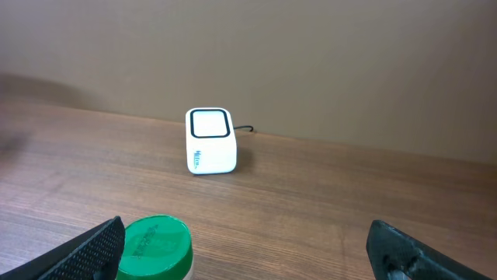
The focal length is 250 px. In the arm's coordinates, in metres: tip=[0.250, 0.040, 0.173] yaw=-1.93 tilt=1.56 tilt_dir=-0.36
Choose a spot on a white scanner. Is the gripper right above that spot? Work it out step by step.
White scanner: pixel (211, 140)
Going straight down, the gripper lands: below the picture
Offset right in the picture ≈ -0.056 m
Offset up in the picture ≈ 0.334 m
Picture right, in the arm's axes = (cos(yaw), sin(yaw)) = (cos(-1.93), sin(-1.93)) = (-0.352, -0.936)
Picture up, in the arm's axes = (-sin(yaw), cos(yaw)) = (0.936, -0.352)
Move = offset right × picture right + offset up × picture up = -0.056 × (-0.352, -0.936) + 0.334 × (0.936, -0.352) = (0.332, -0.065) m
New position = tip + move = (0.250, 0.040) + (0.332, -0.065) = (0.582, -0.025) m
Length of the move = √(0.332² + (-0.065)²) = 0.338 m
Lined up (within 0.02 m)? 0.338 ≥ 0.02, so no
